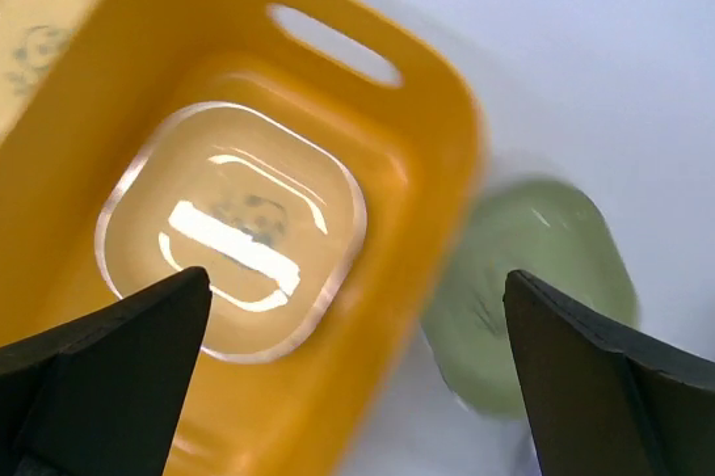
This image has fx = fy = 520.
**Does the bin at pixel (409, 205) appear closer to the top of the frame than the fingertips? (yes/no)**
Yes

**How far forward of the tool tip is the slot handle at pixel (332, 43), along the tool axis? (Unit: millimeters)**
202 mm

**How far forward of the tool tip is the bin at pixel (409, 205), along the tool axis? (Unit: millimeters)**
151 mm

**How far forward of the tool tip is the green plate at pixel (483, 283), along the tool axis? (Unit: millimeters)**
115 mm

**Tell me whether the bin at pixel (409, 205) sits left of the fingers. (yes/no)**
No

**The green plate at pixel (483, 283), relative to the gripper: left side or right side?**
Right

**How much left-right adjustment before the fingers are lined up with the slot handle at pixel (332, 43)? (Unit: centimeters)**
2.2 cm to the left

